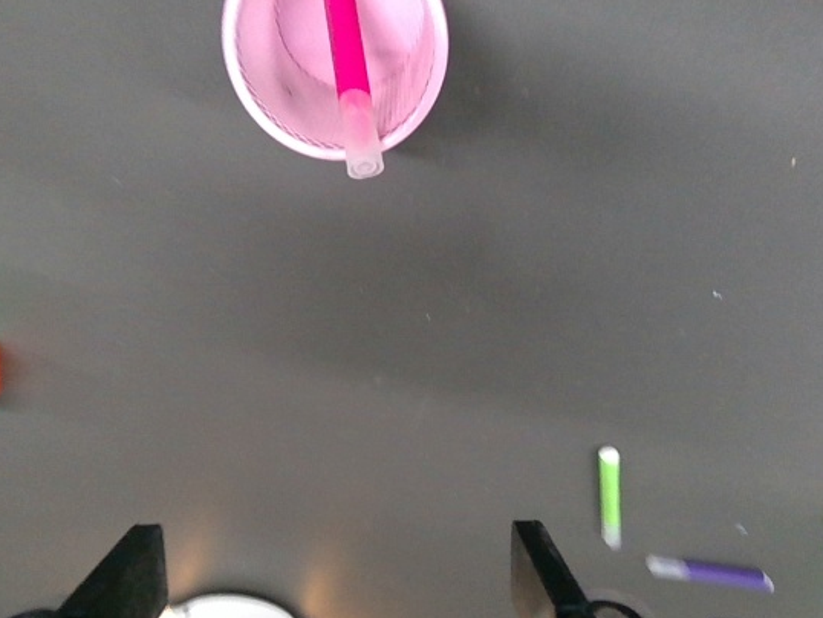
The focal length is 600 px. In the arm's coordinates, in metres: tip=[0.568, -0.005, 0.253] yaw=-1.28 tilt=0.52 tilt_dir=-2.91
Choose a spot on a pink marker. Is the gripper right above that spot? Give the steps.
Pink marker: pixel (361, 139)
Spot straight below the gripper: (372, 203)
Gap right in the image ~ 0.001 m
Gap up in the image ~ 0.075 m
Image right, in the arm's axes = (cos(yaw), sin(yaw)) = (cos(-1.28), sin(-1.28)) = (0.287, -0.958)
Image up, in the arm's axes = (-sin(yaw), cos(yaw)) = (0.958, 0.287)
Move = gap right * image right + gap up * image up = 0.001 * (0.287, -0.958) + 0.075 * (0.958, 0.287) = (0.072, 0.021) m
Target = tip + move = (0.568, -0.005) + (0.072, 0.021) = (0.640, 0.016) m
Distance to move = sqrt(0.072**2 + 0.021**2) = 0.075 m
Lined up (within 0.02 m)? 0.075 >= 0.02, so no
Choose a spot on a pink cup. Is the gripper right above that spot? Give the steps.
Pink cup: pixel (276, 35)
Spot straight below the gripper: (372, 203)
Gap right in the image ~ -0.046 m
Gap up in the image ~ 0.101 m
Image right, in the arm's axes = (cos(yaw), sin(yaw)) = (cos(-1.28), sin(-1.28)) = (0.287, -0.958)
Image up, in the arm's axes = (-sin(yaw), cos(yaw)) = (0.958, 0.287)
Move = gap right * image right + gap up * image up = -0.046 * (0.287, -0.958) + 0.101 * (0.958, 0.287) = (0.084, 0.073) m
Target = tip + move = (0.568, -0.005) + (0.084, 0.073) = (0.652, 0.068) m
Distance to move = sqrt(0.084**2 + 0.073**2) = 0.111 m
Lined up (within 0.02 m)? 0.111 >= 0.02, so no
